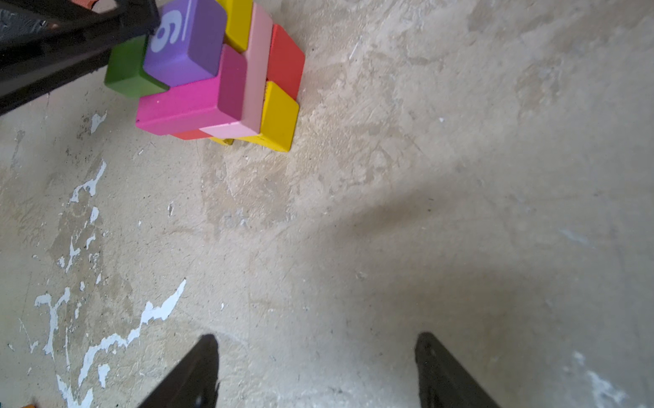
Prompt: how far is it the purple cube seen at (192, 43) to the magenta block seen at (192, 105)
Response: Best guess: 25 millimetres.

Prompt: How far away from the viewer does the magenta block seen at (192, 105) sit?
Response: I'd say 121 millimetres.

Prompt: Work out how far the purple cube seen at (192, 43) is from the camera's viewpoint.
Response: Estimated at 105 millimetres.

